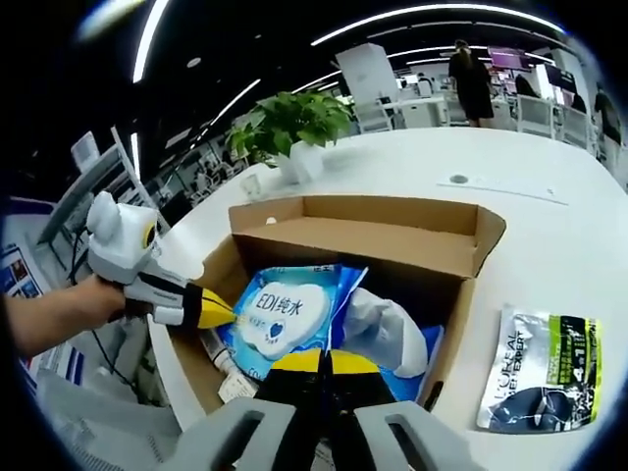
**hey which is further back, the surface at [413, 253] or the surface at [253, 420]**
the surface at [413, 253]

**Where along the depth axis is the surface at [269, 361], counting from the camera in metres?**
about 0.145 m

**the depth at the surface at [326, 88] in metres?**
about 4.472 m

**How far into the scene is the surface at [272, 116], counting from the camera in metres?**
about 0.456 m

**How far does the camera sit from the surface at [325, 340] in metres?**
about 0.131 m

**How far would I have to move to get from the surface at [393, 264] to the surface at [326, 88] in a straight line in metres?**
about 6.287 m

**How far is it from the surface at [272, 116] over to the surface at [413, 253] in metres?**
about 0.520 m

